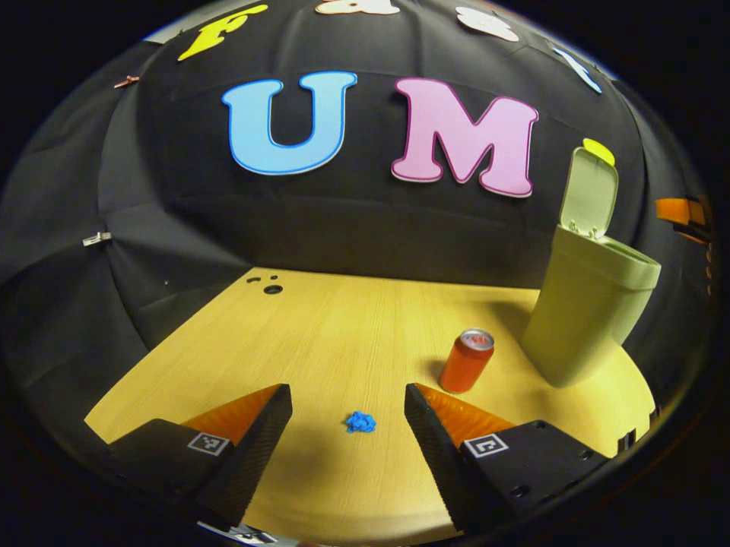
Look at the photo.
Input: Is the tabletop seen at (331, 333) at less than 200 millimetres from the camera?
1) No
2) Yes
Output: 1
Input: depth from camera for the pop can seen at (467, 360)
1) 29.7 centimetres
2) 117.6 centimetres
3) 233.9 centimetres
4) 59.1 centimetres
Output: 1
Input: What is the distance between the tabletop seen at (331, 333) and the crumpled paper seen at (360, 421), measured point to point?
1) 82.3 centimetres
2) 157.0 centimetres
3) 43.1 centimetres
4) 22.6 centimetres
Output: 4
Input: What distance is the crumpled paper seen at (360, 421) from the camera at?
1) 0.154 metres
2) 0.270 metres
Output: 2
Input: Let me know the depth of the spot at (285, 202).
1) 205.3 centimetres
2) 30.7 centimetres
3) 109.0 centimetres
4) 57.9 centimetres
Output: 4
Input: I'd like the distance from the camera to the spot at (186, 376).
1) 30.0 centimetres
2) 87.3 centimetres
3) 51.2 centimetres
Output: 1
